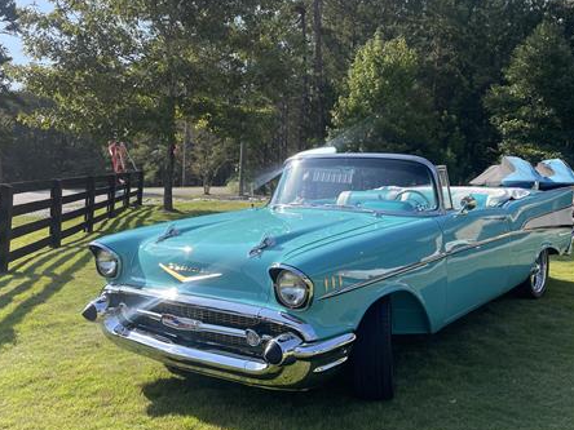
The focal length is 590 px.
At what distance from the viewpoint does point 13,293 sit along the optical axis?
21.9ft

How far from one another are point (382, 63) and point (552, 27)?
8.27 metres

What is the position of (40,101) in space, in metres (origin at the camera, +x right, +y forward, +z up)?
(-19.89, 48.64, 9.24)

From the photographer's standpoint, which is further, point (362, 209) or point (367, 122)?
point (367, 122)

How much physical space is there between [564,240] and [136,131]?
1182 cm

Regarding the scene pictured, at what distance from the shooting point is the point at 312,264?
318 cm

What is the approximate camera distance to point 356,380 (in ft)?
11.9

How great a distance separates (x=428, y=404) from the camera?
11.9 feet

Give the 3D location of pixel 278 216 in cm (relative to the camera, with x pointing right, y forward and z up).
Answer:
(-6, 457, -1)

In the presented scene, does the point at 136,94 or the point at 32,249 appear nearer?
the point at 32,249

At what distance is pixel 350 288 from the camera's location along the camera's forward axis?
335cm

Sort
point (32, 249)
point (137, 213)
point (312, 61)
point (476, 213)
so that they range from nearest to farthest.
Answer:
point (476, 213)
point (32, 249)
point (137, 213)
point (312, 61)

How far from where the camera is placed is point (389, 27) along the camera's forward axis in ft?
109

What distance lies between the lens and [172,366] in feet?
11.8

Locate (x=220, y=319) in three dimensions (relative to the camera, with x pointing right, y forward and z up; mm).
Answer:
(-376, 3390, -596)

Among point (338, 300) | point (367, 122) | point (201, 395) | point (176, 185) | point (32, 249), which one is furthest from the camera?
point (176, 185)

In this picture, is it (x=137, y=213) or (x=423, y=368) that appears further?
(x=137, y=213)

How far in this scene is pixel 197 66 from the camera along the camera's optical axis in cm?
1578

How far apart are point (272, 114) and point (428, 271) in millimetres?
15024

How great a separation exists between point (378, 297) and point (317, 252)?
52cm

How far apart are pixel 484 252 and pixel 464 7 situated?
29.4 metres

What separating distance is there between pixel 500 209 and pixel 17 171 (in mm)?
46845

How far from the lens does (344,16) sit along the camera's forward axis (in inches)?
1409
